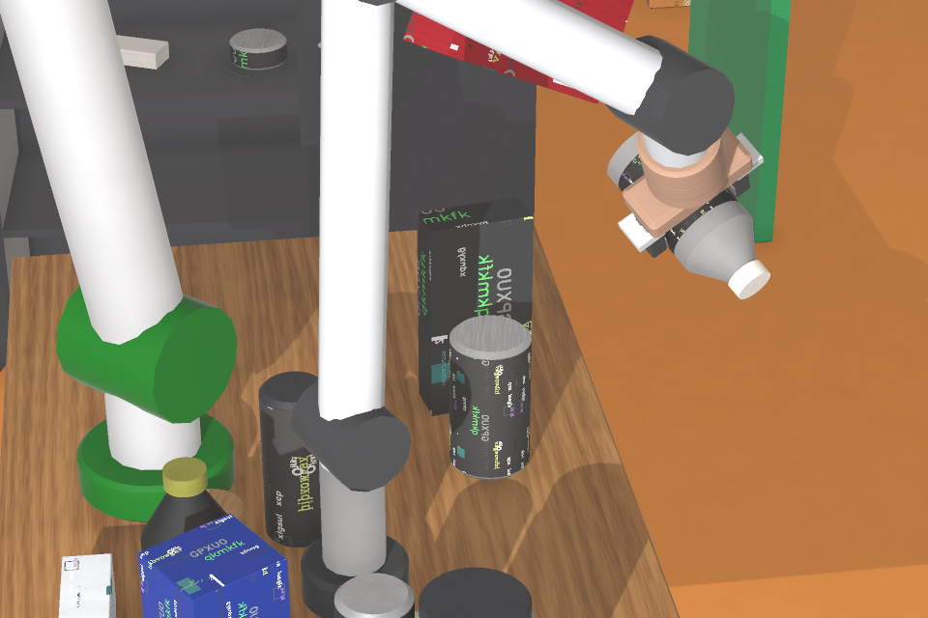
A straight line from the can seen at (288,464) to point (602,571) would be 0.25m long.
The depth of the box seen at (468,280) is 1.87m.
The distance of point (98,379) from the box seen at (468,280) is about 0.32m.
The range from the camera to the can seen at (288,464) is 1.72m.
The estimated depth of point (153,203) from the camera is 1.68m.
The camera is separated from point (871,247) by 3.79m.
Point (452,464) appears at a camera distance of 1.86m.
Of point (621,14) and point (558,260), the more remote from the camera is point (558,260).
